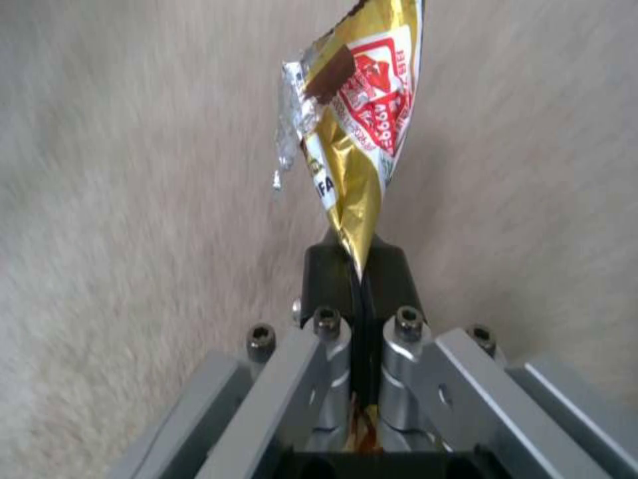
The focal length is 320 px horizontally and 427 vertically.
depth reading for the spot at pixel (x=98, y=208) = 18 centimeters
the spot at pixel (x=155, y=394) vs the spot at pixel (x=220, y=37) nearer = the spot at pixel (x=155, y=394)
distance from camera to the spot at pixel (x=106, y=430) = 17 centimeters
